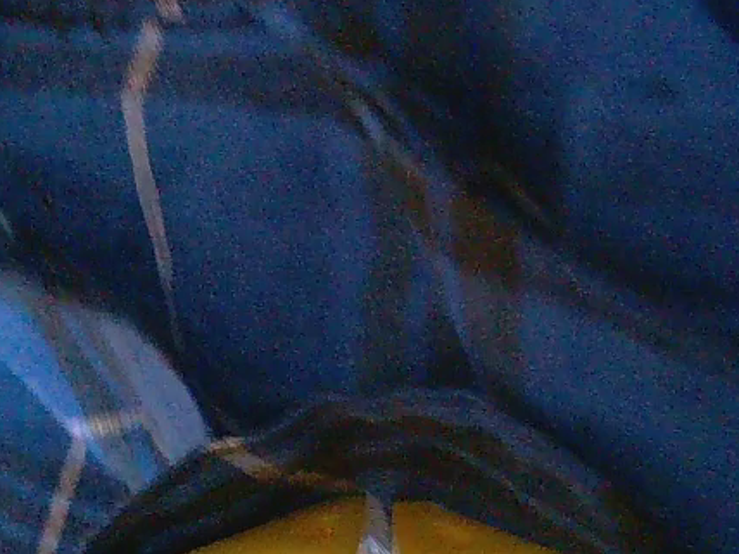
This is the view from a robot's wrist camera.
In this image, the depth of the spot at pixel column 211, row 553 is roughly 2.9 in.
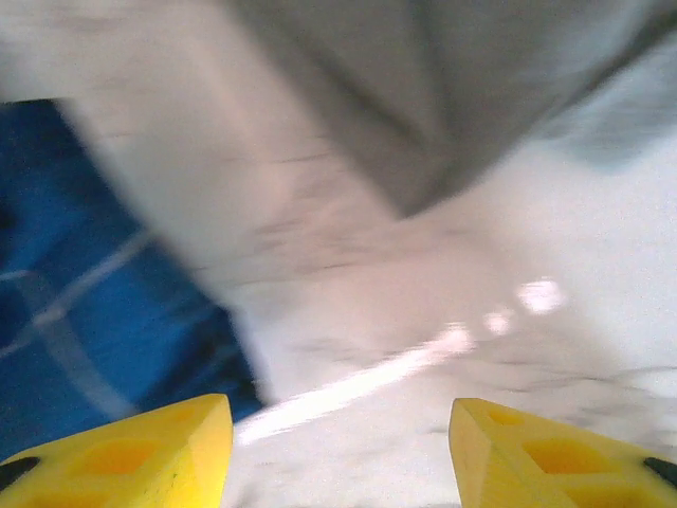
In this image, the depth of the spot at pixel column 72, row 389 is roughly 5.9 in.
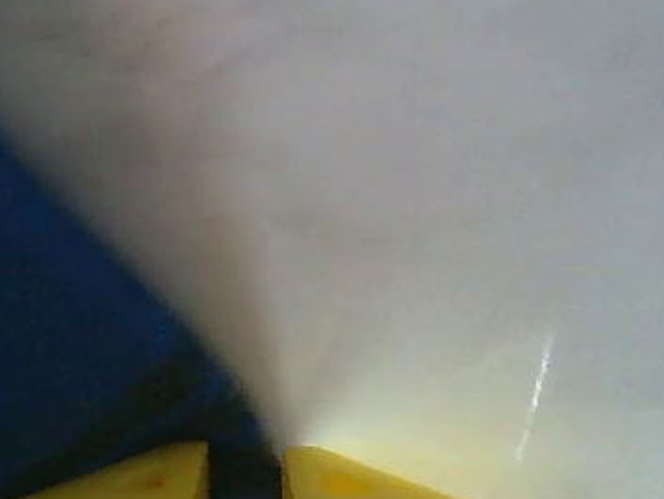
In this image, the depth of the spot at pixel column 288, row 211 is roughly 2.9 in.
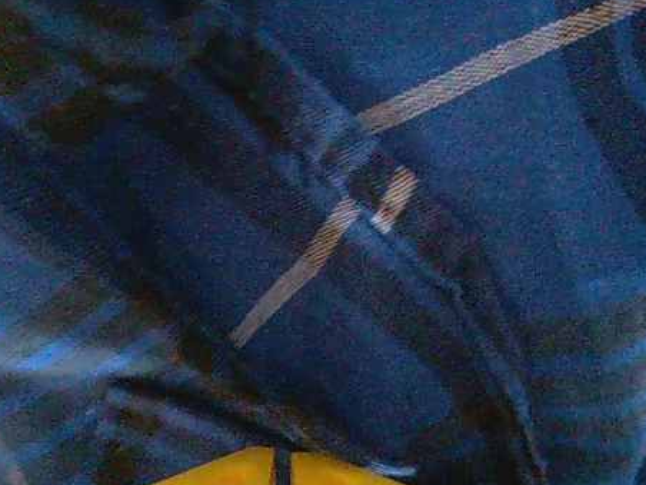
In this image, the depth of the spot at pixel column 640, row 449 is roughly 3.5 in.
